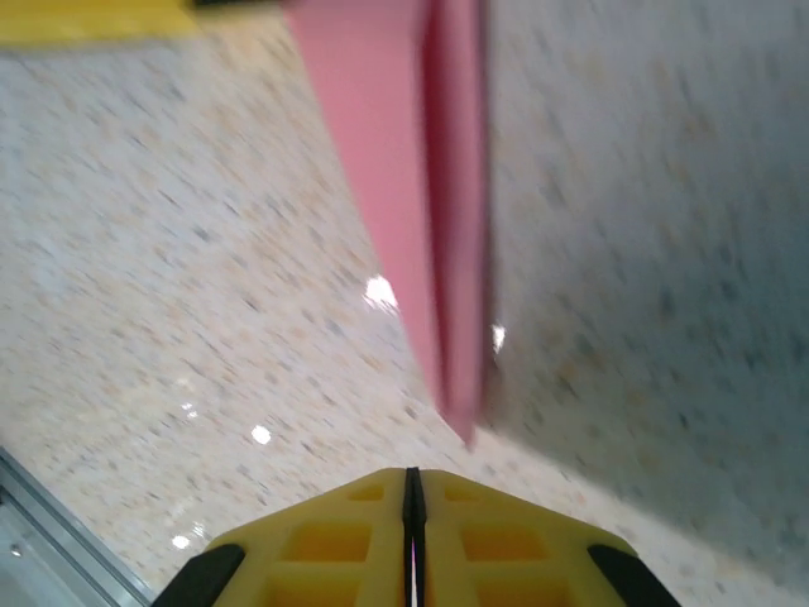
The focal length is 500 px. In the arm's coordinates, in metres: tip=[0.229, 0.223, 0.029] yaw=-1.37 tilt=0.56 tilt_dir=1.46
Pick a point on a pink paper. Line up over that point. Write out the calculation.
Pink paper: pixel (395, 66)
Spot straight below the gripper: (463, 438)
Gap right in the image ≈ -0.014 m
Gap up in the image ≈ 0.077 m
Image right, in the arm's axes = (cos(yaw), sin(yaw)) = (cos(-1.37), sin(-1.37)) = (0.199, -0.980)
Image up, in the arm's axes = (-sin(yaw), cos(yaw)) = (0.980, 0.199)
Move = gap right × image right + gap up × image up = -0.014 × (0.199, -0.980) + 0.077 × (0.980, 0.199) = (0.073, 0.029) m
Goal = tip + move = (0.229, 0.223) + (0.073, 0.029) = (0.302, 0.252) m
Distance to move = √(0.073² + 0.029²) = 0.079 m
Lined up before moving (within 0.02 m)? 0.079 ≥ 0.02, so no
